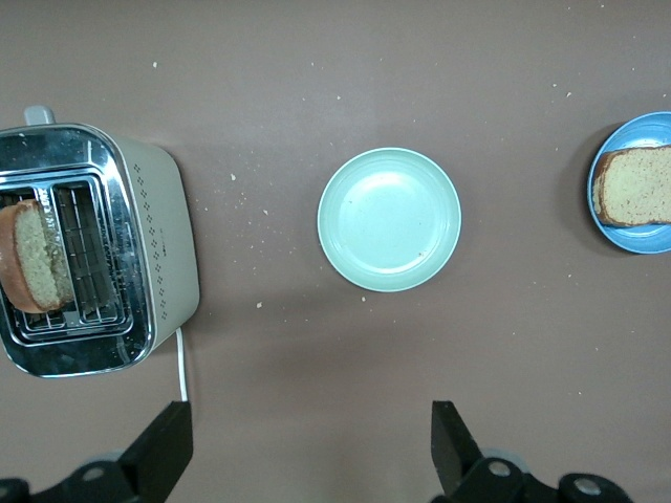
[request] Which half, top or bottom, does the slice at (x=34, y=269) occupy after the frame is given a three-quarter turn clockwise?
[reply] Bottom
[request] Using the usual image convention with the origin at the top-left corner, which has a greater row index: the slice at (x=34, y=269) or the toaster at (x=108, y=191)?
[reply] The slice
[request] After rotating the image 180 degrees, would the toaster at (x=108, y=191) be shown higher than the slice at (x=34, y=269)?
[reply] No
